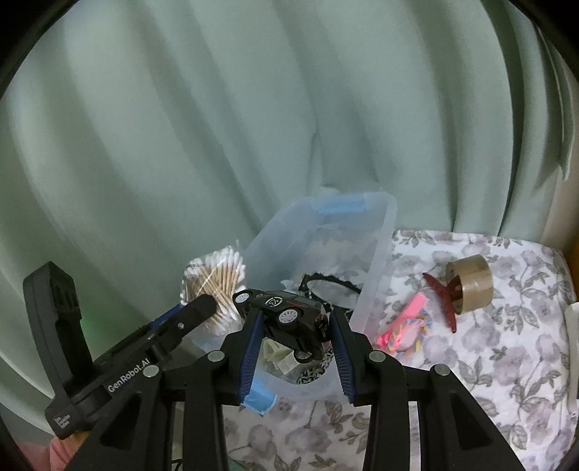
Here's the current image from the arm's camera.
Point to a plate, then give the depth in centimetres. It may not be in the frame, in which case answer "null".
null
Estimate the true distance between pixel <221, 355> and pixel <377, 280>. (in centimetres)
Roughly 17.3 cm
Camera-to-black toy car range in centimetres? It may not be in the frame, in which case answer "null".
Roughly 11.3 cm
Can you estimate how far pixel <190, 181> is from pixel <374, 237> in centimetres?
Roughly 40.4 cm
